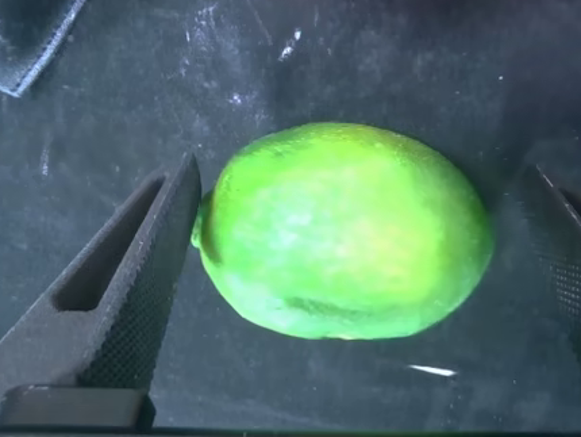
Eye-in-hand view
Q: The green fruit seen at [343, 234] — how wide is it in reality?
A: 5.8 cm.
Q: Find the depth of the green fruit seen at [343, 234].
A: 10.6 cm.
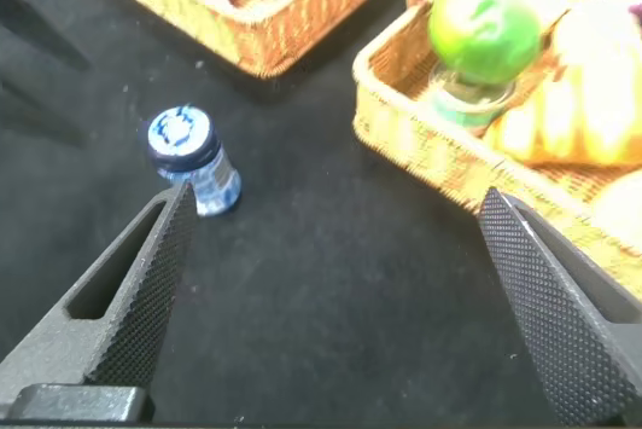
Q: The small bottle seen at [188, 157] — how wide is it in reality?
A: 4.4 cm.
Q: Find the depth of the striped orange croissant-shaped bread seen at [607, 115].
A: 25.0 cm.
